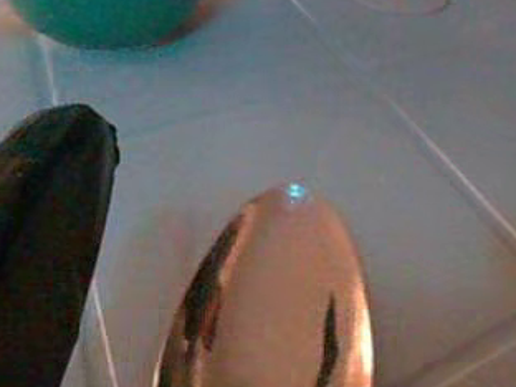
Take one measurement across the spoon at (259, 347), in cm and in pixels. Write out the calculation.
Physical span ≈ 3.9 cm
Edge pixels: (173, 320), (373, 384)
Span in the image = √((373 − 173)² + (384 − 320)²) = 210 px
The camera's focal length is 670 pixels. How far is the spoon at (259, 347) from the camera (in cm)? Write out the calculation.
Distance = focal length × physical span ÷ span in the image = 670 × 3.9 ÷ 210 = 12.4 cm
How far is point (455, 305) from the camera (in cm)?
14.8
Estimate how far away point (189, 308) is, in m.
0.13
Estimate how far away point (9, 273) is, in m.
0.07
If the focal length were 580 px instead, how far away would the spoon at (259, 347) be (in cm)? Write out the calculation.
Distance = focal length × physical span ÷ span in the image = 580 × 3.9 ÷ 210 = 10.8 cm
